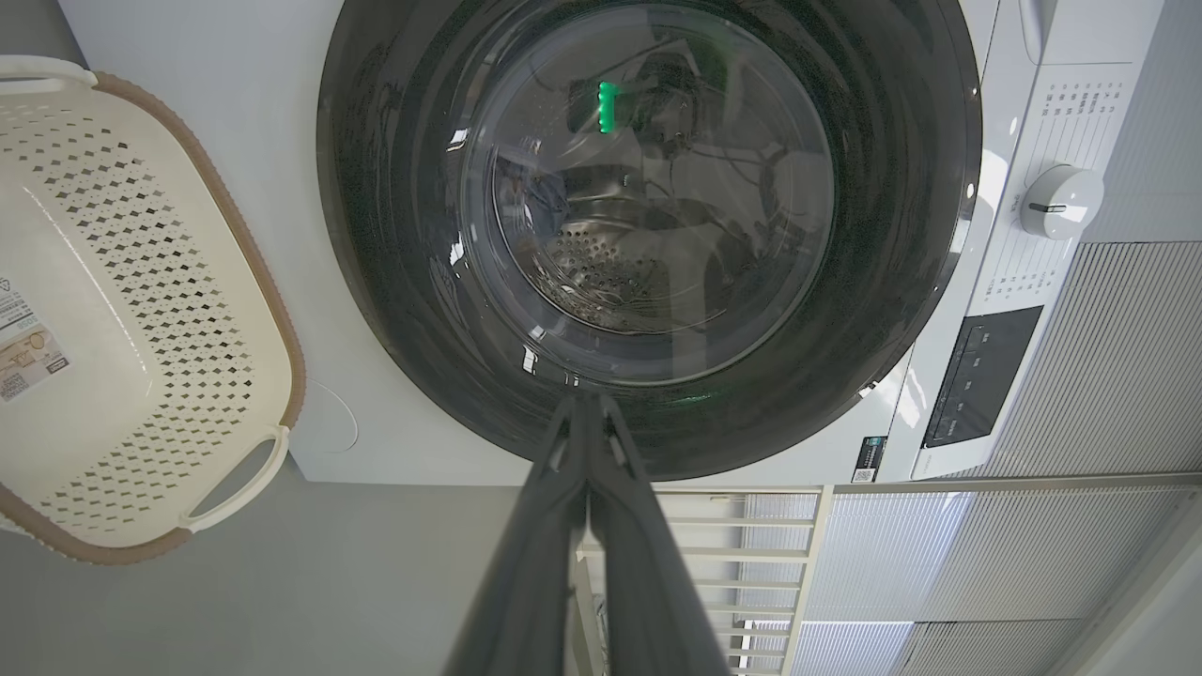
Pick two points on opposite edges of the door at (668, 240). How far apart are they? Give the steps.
Actual span: about 42.1 cm
Opposite edges: (332, 240), (949, 240)
Span in pixels = 949 - 332 = 617 px
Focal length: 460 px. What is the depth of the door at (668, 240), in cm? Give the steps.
Distance = focal length * actual span / span in pixels = 460 * 42.1 / 617 = 31.4 cm
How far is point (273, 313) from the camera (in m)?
0.381
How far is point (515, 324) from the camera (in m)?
0.396
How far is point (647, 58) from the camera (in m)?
0.306
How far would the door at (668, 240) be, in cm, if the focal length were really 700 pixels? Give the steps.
Distance = focal length * actual span / span in pixels = 700 * 42.1 / 617 = 47.8 cm
